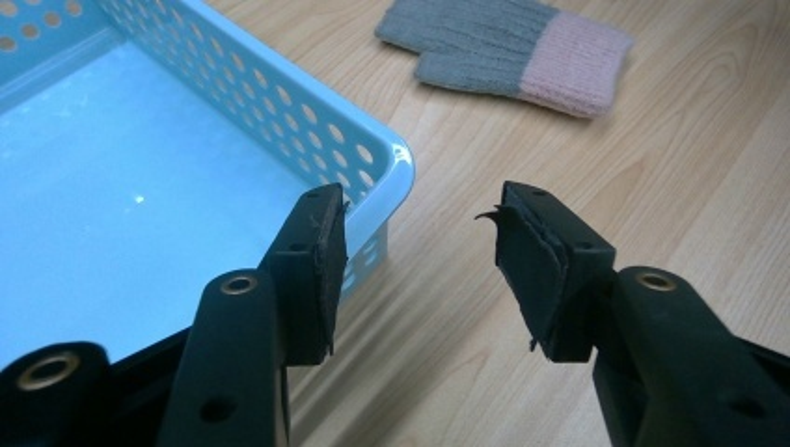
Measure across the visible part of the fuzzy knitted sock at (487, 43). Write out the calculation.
Actual span ~ 15.6 cm
Endpoints: (382, 21), (619, 72)
Span in the image = sqrt((619 - 382)**2 + (72 - 21)**2) = 242 px
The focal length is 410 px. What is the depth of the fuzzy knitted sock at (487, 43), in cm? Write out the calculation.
Distance from the camera = focal length * actual span / span in the image = 410 * 15.6 / 242 = 26.4 cm
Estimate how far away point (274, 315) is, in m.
0.067
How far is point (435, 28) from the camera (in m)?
0.272
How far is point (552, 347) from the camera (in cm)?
8.3
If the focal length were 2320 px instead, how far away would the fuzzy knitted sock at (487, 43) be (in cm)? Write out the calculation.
Distance from the camera = focal length * actual span / span in the image = 2320 * 15.6 / 242 = 149.6 cm
